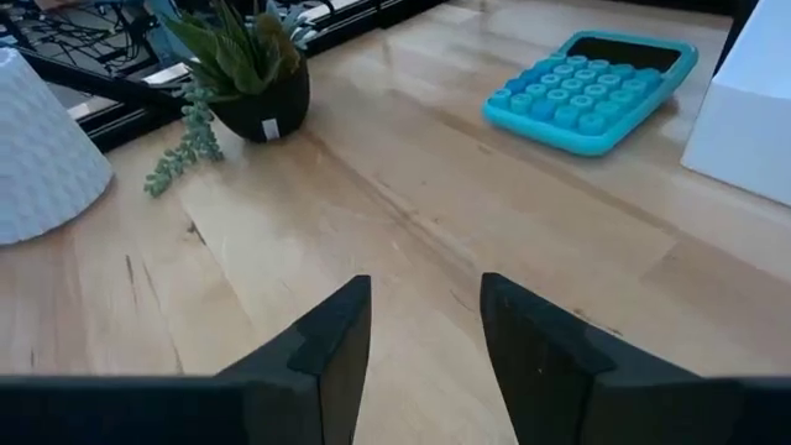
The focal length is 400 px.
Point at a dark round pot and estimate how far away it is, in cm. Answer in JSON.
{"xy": [265, 116], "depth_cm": 35.5}
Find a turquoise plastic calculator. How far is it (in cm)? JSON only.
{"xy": [577, 100], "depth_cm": 29.8}
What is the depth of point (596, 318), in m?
0.20
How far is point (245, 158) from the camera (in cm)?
37.1
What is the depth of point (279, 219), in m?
0.30
